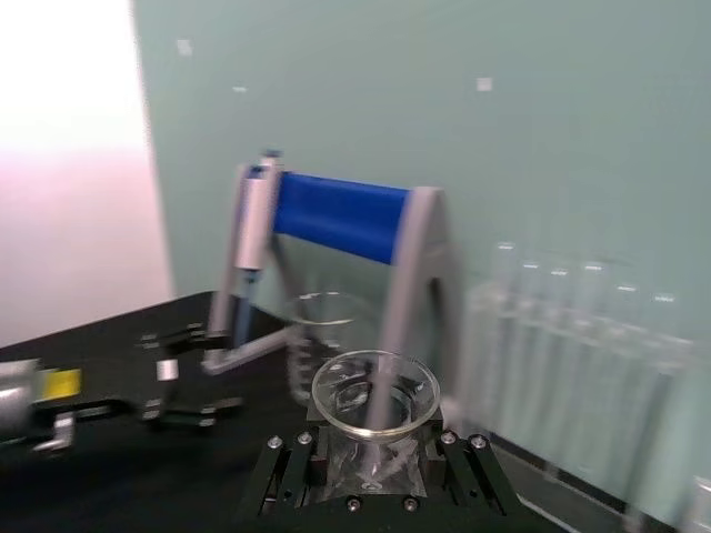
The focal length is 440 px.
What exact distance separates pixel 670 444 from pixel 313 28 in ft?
1.891

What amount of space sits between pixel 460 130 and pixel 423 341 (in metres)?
0.249

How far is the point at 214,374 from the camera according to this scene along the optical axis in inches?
23.23

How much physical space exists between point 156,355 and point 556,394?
37.2cm

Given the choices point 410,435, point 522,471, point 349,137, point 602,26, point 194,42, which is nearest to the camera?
point 410,435

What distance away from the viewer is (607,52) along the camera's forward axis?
1.074 feet

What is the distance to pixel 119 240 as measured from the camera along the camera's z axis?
1.005 metres

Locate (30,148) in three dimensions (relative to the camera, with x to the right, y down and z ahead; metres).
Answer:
(-0.631, -0.233, 0.849)

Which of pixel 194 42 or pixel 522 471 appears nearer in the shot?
pixel 522 471

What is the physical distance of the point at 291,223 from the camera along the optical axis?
0.493 meters

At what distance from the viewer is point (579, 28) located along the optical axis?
0.337m

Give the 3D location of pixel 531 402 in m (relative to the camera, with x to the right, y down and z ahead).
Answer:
(0.181, 0.138, 0.441)

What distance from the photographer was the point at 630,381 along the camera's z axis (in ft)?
1.201

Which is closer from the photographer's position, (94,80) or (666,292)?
(666,292)

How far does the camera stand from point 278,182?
0.502m

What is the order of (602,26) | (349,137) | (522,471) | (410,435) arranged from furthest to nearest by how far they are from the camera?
(349,137), (522,471), (602,26), (410,435)

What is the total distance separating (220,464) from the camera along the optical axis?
43.7cm

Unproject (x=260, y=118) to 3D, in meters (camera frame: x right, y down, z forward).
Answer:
(-0.142, -0.228, 0.670)

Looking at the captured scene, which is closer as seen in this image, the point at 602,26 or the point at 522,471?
the point at 602,26

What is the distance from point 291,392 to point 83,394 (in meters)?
0.264

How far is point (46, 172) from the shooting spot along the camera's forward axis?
0.876m

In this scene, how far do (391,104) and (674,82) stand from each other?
0.263 metres

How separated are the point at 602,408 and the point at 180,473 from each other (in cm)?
40.1
